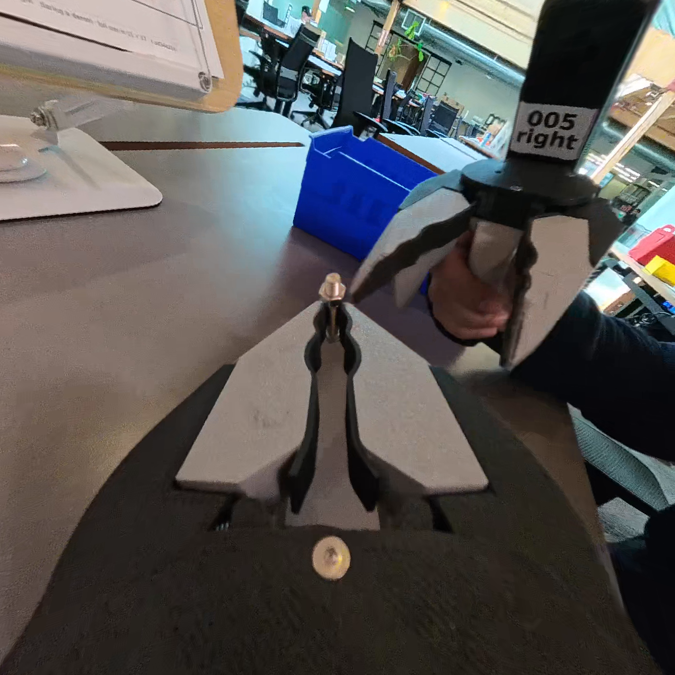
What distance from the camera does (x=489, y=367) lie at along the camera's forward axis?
35.7 cm

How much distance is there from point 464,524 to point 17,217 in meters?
0.322

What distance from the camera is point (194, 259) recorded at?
278 millimetres

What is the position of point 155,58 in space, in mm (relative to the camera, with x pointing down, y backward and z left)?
(-182, -207, 120)

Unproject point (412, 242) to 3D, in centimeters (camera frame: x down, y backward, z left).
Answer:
(-4.7, -15.8, -3.7)

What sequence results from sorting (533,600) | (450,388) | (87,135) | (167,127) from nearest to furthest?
1. (533,600)
2. (450,388)
3. (87,135)
4. (167,127)

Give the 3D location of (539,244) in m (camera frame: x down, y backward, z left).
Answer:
(-0.042, -0.147, -0.092)

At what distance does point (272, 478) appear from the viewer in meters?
0.067

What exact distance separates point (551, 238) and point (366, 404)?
0.427 feet

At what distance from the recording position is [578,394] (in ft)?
1.156

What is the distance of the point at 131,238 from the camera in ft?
0.864

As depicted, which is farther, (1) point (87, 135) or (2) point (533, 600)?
(1) point (87, 135)

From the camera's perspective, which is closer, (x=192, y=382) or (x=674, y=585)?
(x=192, y=382)

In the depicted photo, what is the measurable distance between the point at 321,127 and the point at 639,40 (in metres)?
5.176

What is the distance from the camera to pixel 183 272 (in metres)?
0.260

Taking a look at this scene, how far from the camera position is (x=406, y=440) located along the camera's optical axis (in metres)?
0.073

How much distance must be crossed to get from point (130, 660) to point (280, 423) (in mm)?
43

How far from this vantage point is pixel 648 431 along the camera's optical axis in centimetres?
33.5

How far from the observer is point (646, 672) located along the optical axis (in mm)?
43

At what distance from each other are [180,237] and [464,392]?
292 mm

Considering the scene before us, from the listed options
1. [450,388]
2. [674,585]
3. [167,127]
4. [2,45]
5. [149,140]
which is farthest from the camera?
[167,127]

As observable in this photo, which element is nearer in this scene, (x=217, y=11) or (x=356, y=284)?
(x=356, y=284)

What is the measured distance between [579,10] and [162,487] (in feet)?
0.778
